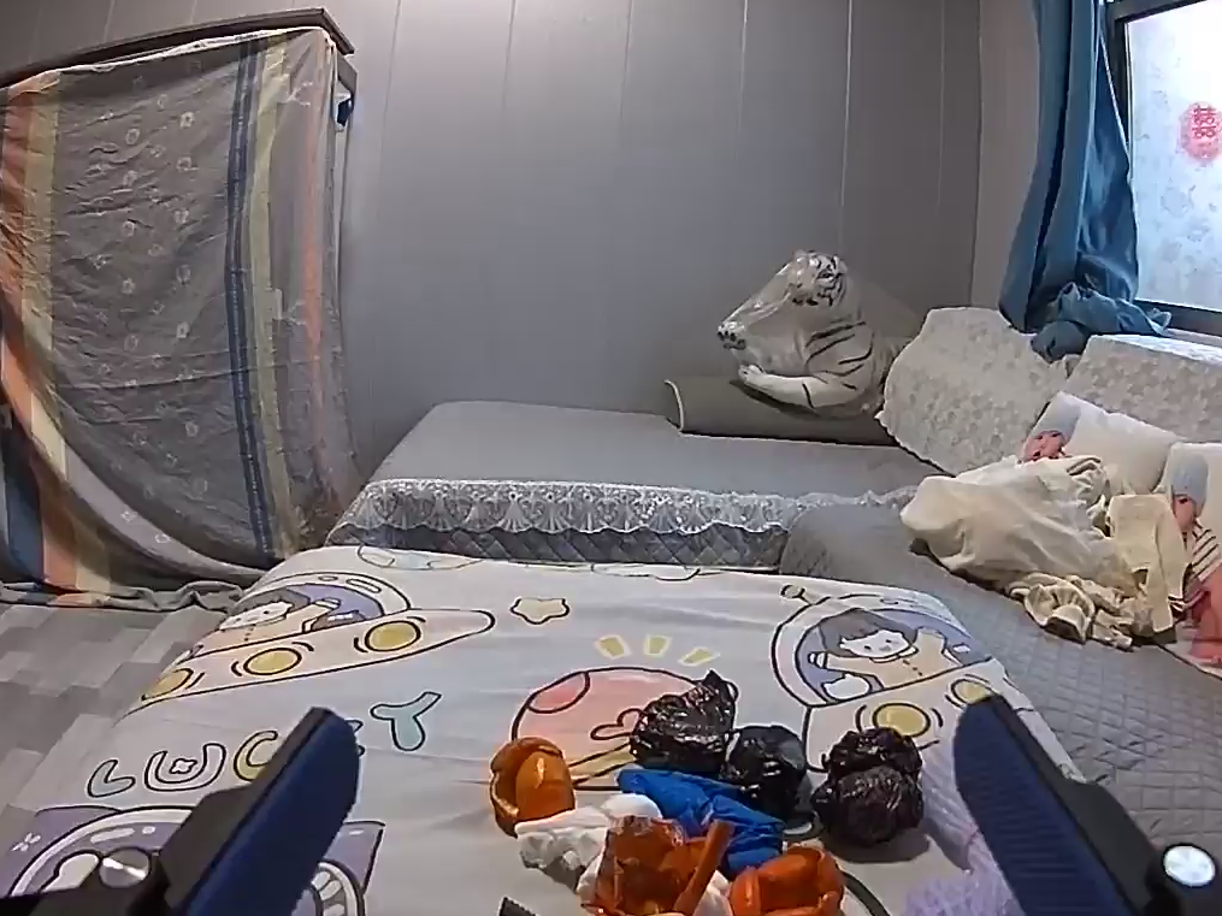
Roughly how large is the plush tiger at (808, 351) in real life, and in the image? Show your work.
True size: about 48.2 cm
Opposite edges: (768, 281), (844, 412)
Size in pixels = sqrt((844 - 768)^2 + (412 - 281)^2) = 151 px
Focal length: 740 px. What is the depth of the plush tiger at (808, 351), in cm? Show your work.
Distance = focal length * true size / size in pixels = 740 * 48.2 / 151 = 236.2 cm
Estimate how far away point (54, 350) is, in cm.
161.8
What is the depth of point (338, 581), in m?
0.702
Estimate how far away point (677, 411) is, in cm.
232.3
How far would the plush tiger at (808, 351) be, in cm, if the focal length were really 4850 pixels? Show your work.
Distance = focal length * true size / size in pixels = 4850 * 48.2 / 151 = 1548.1 cm
